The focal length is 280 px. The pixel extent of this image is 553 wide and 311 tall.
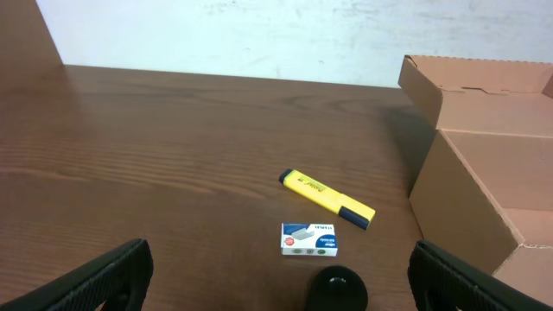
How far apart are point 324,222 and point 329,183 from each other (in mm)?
63

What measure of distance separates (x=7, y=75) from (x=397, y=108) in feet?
2.432

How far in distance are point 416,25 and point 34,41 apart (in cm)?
76.1

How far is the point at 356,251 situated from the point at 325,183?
0.325 feet

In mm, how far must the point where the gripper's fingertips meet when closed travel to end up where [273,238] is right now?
198

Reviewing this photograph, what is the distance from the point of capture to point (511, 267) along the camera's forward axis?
0.184m

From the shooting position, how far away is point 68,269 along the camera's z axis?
252 millimetres

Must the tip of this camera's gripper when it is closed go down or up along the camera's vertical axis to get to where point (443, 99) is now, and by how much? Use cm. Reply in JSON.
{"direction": "up", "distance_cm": 9.1}

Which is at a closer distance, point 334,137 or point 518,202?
point 518,202

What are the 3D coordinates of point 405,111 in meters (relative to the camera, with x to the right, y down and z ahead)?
(0.234, -0.083, 0.515)

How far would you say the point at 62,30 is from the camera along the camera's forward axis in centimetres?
59.4

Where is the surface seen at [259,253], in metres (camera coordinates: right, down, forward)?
(-0.019, 0.095, 0.272)

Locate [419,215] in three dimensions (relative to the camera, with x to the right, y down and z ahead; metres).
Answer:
(0.153, 0.065, 0.304)

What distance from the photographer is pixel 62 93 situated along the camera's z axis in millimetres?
524

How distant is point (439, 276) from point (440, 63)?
14.47 inches

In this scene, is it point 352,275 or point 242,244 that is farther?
point 242,244

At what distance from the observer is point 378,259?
10.67 inches

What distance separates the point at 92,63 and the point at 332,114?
1.816ft

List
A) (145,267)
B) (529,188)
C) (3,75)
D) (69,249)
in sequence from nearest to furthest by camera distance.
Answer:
(145,267), (69,249), (529,188), (3,75)

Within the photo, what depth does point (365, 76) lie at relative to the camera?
23.21 inches

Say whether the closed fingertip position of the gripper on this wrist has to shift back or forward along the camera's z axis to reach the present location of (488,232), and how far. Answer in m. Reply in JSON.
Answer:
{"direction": "forward", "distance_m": 0.105}

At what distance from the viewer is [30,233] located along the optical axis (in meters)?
0.280

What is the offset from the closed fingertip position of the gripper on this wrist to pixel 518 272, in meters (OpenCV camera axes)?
(0.161, 0.044, 0.090)

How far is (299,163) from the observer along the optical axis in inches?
15.10

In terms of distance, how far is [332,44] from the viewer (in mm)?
557

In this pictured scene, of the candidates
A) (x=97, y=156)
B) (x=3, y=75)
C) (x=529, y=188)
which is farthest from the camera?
(x=3, y=75)
